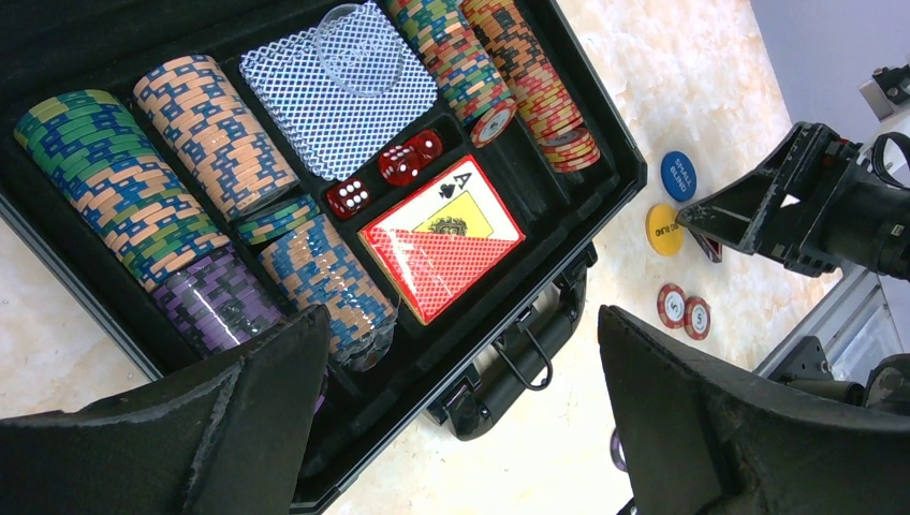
**I'd like the distance from the camera to the red-orange card box @ x=444, y=252. Answer in a sentence.**
The estimated depth of the red-orange card box @ x=444, y=252 from the camera is 27.4cm.

**Please work out how wide the red-orange card box @ x=444, y=252 is. Answer in a sentence.**
A gripper closing on the red-orange card box @ x=444, y=252 needs an opening of about 6.5cm.

**How far from the red-orange card box @ x=444, y=252 is the blue-backed deck @ x=338, y=90? Answer in a sentence.**
The blue-backed deck @ x=338, y=90 and the red-orange card box @ x=444, y=252 sit about 10.8cm from each other.

